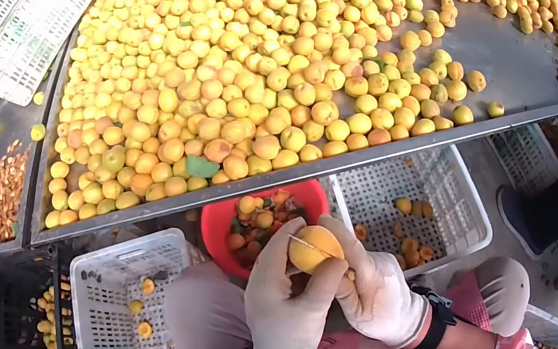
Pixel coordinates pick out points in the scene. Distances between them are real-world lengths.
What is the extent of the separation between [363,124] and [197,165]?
0.327 m

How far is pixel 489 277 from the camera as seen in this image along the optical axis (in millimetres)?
466

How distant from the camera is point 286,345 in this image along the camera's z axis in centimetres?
23.6

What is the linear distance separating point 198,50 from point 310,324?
618mm

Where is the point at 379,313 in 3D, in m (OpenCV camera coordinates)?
(0.099, 0.128, 0.275)

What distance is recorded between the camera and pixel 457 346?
275mm

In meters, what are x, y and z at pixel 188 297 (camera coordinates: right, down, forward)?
(-0.131, 0.182, 0.436)

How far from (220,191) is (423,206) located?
666 mm

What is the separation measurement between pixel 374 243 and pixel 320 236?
2.370ft

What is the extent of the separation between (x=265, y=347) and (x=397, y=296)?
13.8 cm

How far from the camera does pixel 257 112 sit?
2.090 feet

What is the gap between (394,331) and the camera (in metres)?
0.283

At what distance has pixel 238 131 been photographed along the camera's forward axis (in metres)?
0.584

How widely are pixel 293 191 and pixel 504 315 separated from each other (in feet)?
2.090

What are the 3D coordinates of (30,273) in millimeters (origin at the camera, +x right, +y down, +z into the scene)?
(-834, 329, 809)

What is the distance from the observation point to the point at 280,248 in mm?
275

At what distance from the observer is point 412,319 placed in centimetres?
29.0

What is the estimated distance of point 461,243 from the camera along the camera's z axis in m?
0.764
